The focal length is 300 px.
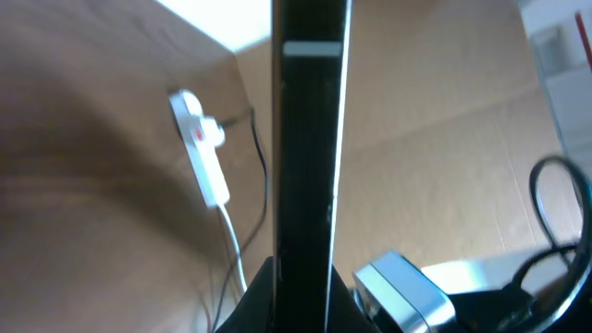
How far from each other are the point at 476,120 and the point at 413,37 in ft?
0.960

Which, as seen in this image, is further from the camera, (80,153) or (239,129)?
(239,129)

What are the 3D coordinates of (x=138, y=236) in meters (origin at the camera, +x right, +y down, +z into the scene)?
(-0.196, 0.084, 0.366)

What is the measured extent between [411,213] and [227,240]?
0.576 meters

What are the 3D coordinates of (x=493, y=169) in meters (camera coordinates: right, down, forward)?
(0.546, 0.006, 0.835)

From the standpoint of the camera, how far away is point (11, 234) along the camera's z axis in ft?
0.790

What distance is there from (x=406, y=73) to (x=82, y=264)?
85.2cm

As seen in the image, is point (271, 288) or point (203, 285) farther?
point (203, 285)

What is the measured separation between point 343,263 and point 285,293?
95.1 centimetres

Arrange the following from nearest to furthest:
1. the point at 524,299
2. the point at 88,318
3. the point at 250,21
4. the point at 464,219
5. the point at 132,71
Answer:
the point at 524,299
the point at 88,318
the point at 132,71
the point at 250,21
the point at 464,219

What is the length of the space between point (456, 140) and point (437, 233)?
0.278 metres

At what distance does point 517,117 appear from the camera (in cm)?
80.8

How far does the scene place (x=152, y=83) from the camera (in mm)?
486

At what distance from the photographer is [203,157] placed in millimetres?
529

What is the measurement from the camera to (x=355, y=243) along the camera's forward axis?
3.095 feet

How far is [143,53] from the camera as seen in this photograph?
48.8 centimetres

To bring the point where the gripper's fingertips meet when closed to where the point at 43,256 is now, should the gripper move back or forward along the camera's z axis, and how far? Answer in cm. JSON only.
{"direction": "forward", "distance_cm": 16.3}

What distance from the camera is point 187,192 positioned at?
19.43 inches

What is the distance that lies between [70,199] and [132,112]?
0.546 feet

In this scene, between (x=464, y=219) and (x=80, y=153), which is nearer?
(x=80, y=153)

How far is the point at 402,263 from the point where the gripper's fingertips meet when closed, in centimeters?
6.6

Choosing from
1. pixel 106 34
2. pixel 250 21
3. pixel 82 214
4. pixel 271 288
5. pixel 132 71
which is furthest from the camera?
pixel 250 21

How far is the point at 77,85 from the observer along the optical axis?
1.130 ft

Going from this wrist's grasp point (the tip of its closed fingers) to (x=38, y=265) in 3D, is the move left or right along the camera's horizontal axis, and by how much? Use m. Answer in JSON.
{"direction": "left", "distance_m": 0.220}

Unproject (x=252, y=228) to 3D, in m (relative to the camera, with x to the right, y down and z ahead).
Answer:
(-0.106, 0.142, 0.699)

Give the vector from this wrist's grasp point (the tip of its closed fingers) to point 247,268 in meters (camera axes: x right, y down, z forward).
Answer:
(-0.104, 0.174, 0.520)

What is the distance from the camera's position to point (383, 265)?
0.463ft
